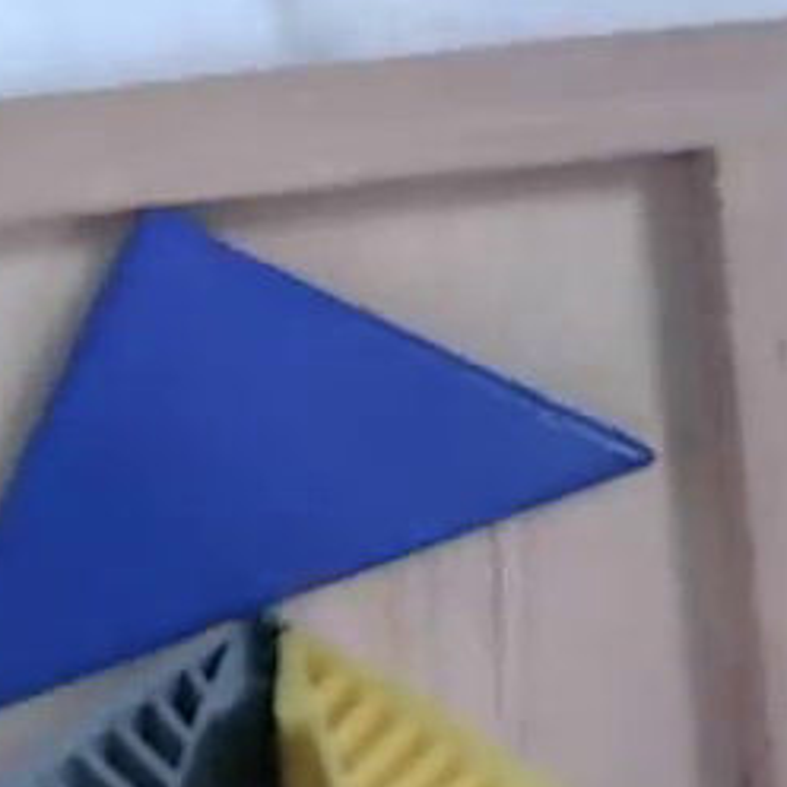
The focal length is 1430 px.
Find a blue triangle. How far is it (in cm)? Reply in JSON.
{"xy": [249, 464], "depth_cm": 12.3}
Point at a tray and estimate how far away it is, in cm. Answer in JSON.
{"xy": [779, 452], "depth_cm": 12.9}
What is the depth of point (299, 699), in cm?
11.4
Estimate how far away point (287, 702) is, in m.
0.114
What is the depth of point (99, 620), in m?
0.123
